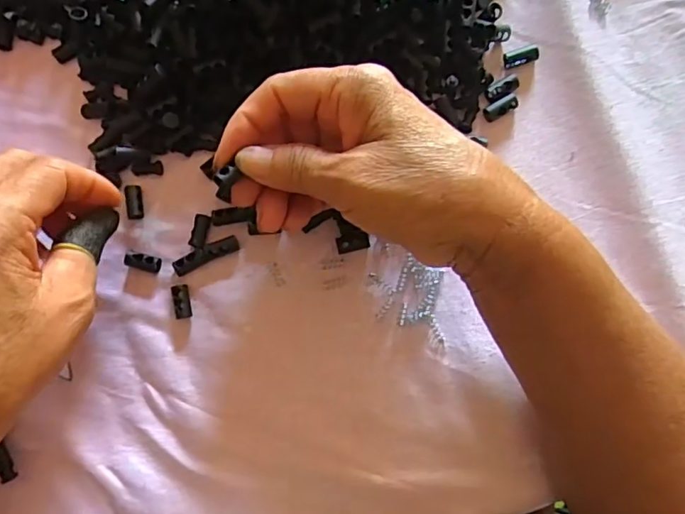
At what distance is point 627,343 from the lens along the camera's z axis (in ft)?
0.741

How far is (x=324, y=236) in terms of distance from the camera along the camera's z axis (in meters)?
0.302

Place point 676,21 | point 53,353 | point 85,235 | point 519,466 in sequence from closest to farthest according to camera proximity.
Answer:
1. point 53,353
2. point 85,235
3. point 519,466
4. point 676,21

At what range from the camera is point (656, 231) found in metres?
0.294

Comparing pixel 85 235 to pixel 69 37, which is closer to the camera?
pixel 85 235

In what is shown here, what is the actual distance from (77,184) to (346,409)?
174mm

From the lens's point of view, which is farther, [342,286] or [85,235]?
[342,286]

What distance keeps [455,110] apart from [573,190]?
0.080 m

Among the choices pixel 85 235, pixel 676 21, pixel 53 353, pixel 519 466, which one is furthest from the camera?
pixel 676 21

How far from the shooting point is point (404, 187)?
0.709ft

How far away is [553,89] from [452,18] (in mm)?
71

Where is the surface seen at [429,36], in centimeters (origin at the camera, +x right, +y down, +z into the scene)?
(4.7, -12.0, 29.7)

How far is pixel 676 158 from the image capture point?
11.94 inches

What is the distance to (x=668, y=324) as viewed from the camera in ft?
0.961

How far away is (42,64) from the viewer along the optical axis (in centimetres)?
32.4

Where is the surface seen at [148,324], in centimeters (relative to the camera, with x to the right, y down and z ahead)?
(-10.6, 3.7, 30.0)

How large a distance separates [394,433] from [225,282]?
0.401 ft

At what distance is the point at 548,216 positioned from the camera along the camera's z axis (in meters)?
0.222

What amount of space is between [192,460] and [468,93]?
9.86 inches

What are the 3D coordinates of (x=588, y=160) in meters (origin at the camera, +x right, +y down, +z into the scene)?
(0.137, -0.054, 0.304)

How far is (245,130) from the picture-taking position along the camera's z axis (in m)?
0.246

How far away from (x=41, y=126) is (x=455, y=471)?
30.2 cm

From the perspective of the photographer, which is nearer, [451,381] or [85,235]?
[85,235]
